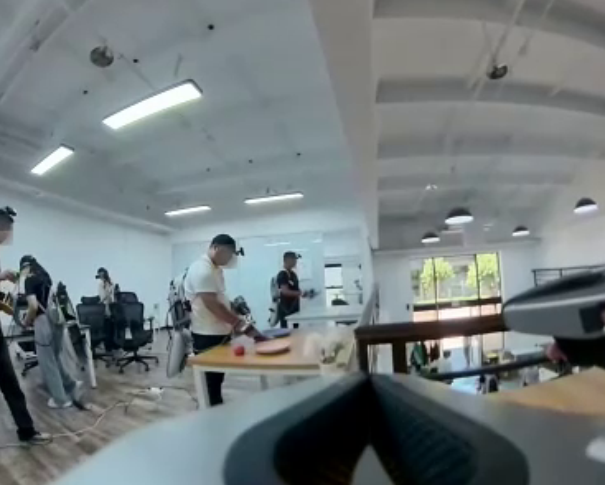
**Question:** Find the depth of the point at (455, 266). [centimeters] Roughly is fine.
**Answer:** It's roughly 484 cm from the lens.

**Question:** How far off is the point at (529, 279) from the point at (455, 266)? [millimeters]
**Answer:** The distance is about 2139 mm.

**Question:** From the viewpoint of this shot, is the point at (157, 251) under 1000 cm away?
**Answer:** Yes

